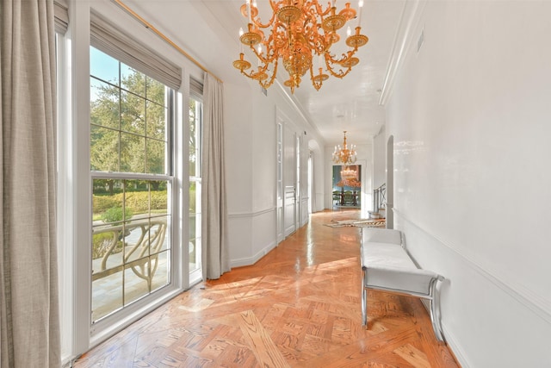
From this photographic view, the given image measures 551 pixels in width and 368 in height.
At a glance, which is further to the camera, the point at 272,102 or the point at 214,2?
the point at 272,102

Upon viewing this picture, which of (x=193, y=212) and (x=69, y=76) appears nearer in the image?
(x=69, y=76)

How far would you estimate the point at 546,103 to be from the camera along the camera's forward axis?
37.2 inches

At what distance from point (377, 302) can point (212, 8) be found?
11.5ft

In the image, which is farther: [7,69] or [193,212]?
[193,212]

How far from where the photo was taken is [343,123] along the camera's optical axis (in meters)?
8.34

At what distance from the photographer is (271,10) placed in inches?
112

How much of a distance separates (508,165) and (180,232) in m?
2.87

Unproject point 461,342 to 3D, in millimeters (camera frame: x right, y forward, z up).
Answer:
(1261, 1693, -1077)

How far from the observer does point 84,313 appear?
184 centimetres

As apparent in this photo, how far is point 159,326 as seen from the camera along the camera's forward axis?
2205 mm

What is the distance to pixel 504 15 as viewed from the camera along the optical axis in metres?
1.20

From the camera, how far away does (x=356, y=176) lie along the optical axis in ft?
45.8

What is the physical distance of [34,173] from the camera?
1.35 m

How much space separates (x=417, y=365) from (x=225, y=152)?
3.05 metres

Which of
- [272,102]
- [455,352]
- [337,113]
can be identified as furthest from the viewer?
[337,113]

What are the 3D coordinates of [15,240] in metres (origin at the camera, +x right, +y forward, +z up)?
(-1.31, 1.25, -0.29)

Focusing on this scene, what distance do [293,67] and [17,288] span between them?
219cm

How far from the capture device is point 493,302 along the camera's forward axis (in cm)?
131

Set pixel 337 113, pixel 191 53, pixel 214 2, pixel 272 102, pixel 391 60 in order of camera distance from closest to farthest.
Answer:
pixel 214 2 < pixel 191 53 < pixel 391 60 < pixel 272 102 < pixel 337 113

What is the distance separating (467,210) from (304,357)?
4.88 ft

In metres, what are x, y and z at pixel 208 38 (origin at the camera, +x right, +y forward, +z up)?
(-0.73, 2.73, 1.59)

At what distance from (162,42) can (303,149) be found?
5232 millimetres
